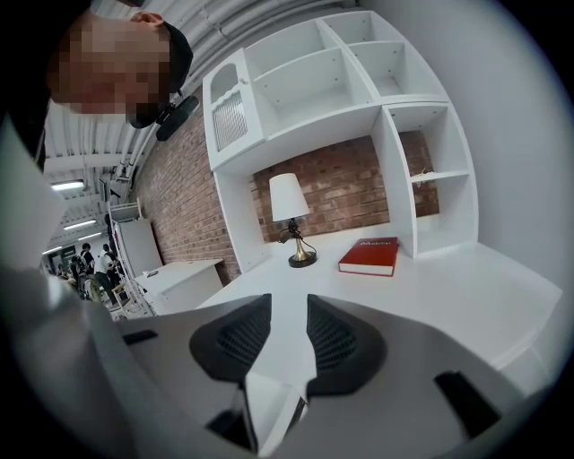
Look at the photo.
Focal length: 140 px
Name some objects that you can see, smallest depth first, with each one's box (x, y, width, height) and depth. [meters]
1. red book: [339, 238, 59, 38], 0.397 m
2. white table lamp: [269, 173, 48, 95], 0.506 m
3. white desk: [135, 259, 87, 56], 0.717 m

